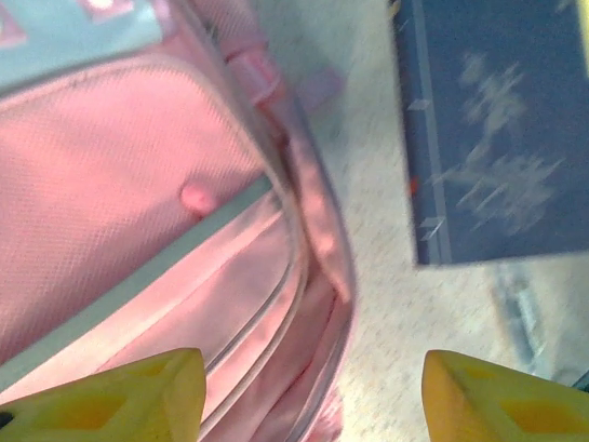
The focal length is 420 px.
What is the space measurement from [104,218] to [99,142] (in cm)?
3.6

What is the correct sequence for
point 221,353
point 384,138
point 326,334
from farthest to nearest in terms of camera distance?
point 384,138, point 326,334, point 221,353

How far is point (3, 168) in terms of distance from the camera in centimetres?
17.7

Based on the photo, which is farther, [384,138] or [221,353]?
[384,138]

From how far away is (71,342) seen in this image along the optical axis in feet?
0.560

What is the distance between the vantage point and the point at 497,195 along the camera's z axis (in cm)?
17.3

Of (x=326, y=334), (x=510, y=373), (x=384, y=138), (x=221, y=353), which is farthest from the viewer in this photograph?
(x=384, y=138)

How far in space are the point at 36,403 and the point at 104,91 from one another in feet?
0.559

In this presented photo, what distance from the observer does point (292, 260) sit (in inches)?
9.23

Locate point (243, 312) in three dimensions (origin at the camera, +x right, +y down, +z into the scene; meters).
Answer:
(-0.026, 0.047, 0.215)

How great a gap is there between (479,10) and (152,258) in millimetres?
184

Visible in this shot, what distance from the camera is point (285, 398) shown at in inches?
8.95

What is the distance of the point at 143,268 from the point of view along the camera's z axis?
0.194m

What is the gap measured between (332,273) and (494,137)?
0.113m

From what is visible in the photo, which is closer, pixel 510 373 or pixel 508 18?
pixel 510 373

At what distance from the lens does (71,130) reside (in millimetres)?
192

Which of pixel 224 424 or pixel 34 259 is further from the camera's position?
pixel 224 424

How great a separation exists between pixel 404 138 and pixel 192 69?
0.403 feet

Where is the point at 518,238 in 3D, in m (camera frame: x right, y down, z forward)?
(0.093, 0.007, 0.172)

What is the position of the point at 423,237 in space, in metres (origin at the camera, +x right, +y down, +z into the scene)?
(0.053, 0.007, 0.170)

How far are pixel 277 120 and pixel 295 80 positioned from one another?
0.360 feet

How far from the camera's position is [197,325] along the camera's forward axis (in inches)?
8.04

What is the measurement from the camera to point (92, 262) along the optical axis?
188mm
